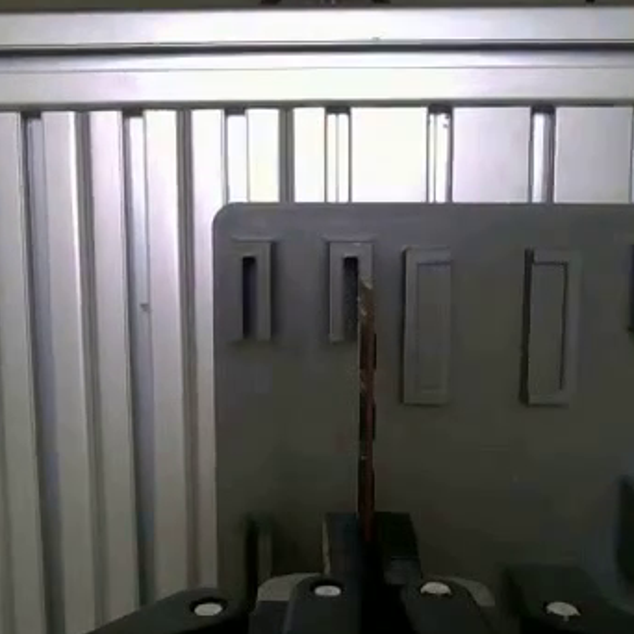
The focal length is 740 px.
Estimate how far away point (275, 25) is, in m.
0.276
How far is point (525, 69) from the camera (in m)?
0.278
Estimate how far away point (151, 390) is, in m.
0.294
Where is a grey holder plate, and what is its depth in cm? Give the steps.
Position in the image: (534, 416)
Edges: (502, 206), (502, 562)
Span in pixels = 562 − 206 = 356 px
Actual span ≈ 14.0 cm
Depth = focal length × actual span / span in pixels = 740 × 14.0 / 356 = 29.1 cm
